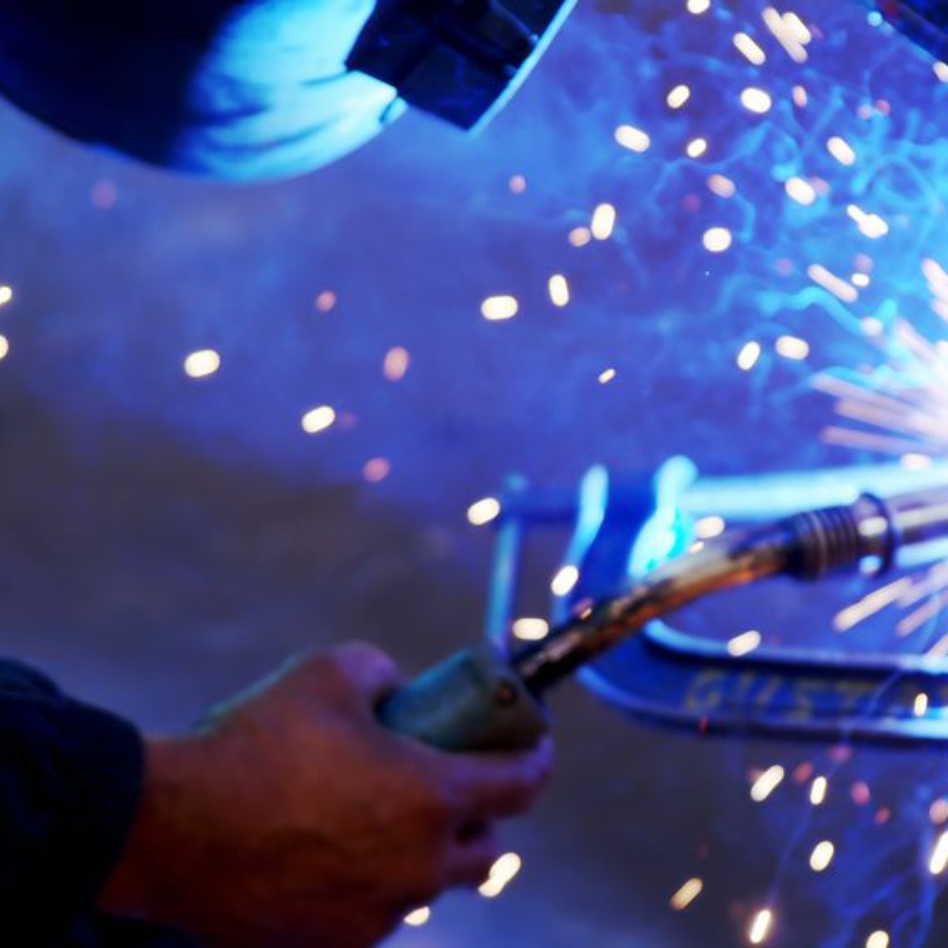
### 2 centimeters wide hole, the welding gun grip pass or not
No

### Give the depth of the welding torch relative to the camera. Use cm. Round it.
~76 centimeters

